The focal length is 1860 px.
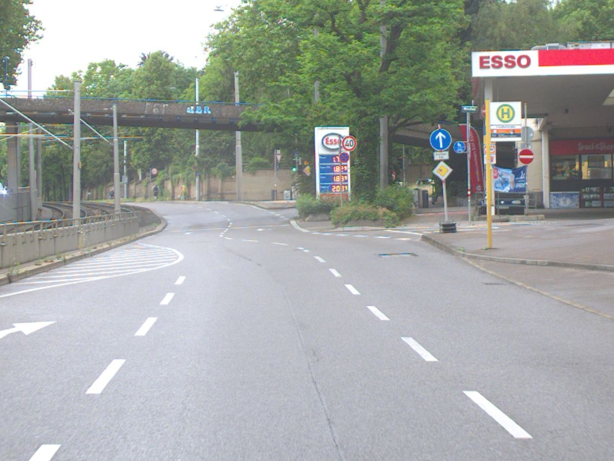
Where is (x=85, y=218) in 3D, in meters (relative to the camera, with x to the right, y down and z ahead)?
(-5.96, -0.33, 49.94)

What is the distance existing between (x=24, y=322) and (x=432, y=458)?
1202 cm

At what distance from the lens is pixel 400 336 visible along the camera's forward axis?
21002 millimetres

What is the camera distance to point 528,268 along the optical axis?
36.7m

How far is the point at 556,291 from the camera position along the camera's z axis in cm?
3048

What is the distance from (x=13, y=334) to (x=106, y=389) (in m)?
5.88

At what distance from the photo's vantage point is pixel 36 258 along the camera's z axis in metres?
39.3

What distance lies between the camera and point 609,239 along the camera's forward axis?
138 ft

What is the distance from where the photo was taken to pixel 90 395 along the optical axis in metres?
14.6

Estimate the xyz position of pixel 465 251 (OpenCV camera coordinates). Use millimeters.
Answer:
(3703, 492, 43502)

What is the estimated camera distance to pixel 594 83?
3021 inches

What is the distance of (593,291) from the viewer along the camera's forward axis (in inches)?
1171

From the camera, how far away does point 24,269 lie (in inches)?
1306

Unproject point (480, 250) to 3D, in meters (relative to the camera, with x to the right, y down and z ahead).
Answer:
(3.97, 0.46, 42.53)
